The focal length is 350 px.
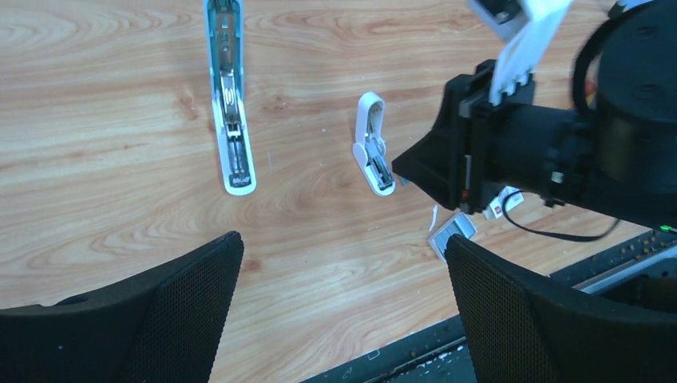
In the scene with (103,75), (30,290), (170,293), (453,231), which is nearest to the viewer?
(170,293)

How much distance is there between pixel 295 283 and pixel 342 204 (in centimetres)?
9.4

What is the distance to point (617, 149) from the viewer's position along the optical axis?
0.466ft

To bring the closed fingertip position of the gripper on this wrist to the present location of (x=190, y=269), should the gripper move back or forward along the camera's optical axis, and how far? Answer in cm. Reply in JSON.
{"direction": "back", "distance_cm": 5.0}

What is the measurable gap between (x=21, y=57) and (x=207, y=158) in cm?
17.8

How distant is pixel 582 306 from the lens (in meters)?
0.070

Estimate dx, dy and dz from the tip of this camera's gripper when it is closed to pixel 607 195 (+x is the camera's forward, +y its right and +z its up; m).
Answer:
(0.038, 0.145, 0.018)

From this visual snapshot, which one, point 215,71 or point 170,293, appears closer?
point 170,293

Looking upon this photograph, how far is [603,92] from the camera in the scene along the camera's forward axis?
0.129m

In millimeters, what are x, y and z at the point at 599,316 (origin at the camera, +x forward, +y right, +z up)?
(60, 45, -21)

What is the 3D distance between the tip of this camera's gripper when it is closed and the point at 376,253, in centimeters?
22.7

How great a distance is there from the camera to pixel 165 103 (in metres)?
0.333

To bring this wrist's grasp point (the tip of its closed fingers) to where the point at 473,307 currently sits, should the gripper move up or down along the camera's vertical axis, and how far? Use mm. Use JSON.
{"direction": "down", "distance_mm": 20}

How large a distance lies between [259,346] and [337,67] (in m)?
0.310

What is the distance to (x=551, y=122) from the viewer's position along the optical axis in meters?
0.205

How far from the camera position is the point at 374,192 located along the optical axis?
0.384 meters

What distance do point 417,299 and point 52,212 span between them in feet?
1.144

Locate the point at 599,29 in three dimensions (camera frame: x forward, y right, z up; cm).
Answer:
(14.8, 11.1, 7.2)

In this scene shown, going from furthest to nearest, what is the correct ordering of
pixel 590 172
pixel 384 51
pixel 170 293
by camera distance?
pixel 384 51 → pixel 590 172 → pixel 170 293

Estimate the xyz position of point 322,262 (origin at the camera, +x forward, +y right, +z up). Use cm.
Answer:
(34.9, -2.2, -6.8)

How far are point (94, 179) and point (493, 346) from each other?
0.335 meters

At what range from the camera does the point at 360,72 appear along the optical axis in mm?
413

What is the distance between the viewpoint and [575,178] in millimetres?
195

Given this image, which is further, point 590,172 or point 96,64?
point 96,64

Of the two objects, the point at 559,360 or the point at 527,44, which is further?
the point at 527,44

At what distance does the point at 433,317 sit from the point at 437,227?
0.331 feet

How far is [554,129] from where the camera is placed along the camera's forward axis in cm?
20.2
